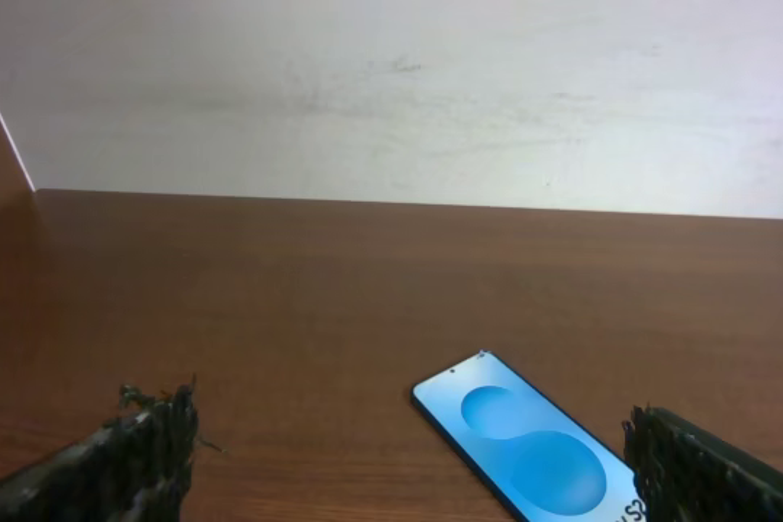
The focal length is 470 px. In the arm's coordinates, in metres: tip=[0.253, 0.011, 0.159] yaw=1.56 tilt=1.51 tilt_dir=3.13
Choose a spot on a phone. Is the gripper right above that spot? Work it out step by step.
Phone: pixel (554, 473)
Going straight down, the gripper lands: below the picture
Offset right in the picture ≈ 0.079 m
Offset up in the picture ≈ 0.111 m
Picture right, in the arm's axes = (cos(yaw), sin(yaw)) = (cos(1.56), sin(1.56)) = (0.011, 1.000)
Picture up, in the arm's axes = (-sin(yaw), cos(yaw)) = (-1.000, 0.011)
Move = offset right · picture right + offset up · picture up = 0.079 · (0.011, 1.000) + 0.111 · (-1.000, 0.011) = (-0.110, 0.080) m
New position = tip + move = (0.253, 0.011) + (-0.110, 0.080) = (0.143, 0.091) m
Length of the move = √((-0.110)² + 0.080²) = 0.136 m
Lined up (within 0.02 m)? 0.136 ≥ 0.02, so no
